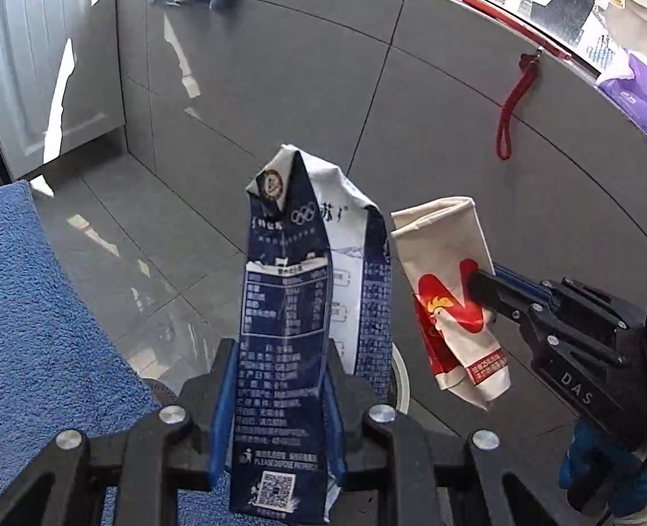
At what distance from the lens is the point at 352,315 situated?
12.1 cm

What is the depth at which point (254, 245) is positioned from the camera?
114 mm

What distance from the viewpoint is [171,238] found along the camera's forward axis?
0.842m

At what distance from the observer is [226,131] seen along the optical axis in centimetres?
64.4

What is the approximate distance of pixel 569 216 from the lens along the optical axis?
0.338m

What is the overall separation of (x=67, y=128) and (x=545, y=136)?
1.081 meters

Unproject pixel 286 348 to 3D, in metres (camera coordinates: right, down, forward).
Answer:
(-0.011, 0.026, 0.104)

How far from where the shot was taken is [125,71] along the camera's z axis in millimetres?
750

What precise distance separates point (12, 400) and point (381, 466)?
0.250m

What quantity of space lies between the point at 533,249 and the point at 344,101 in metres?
0.324

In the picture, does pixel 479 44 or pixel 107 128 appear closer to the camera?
pixel 479 44

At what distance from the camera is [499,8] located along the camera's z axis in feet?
1.165

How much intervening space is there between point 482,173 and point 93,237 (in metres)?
0.892

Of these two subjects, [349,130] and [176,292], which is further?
[176,292]

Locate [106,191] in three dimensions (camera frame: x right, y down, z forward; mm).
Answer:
(-641, -214, 877)

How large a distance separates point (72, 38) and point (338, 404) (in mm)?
990

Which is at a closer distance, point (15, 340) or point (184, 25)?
point (15, 340)

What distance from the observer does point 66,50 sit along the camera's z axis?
0.574m

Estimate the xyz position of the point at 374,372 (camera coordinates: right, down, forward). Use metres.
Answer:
(0.020, 0.040, 0.123)

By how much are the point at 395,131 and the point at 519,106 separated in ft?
0.566

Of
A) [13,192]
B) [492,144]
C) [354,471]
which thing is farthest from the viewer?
[492,144]

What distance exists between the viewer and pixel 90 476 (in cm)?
5.3

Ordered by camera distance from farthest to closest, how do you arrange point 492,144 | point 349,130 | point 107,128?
1. point 107,128
2. point 349,130
3. point 492,144
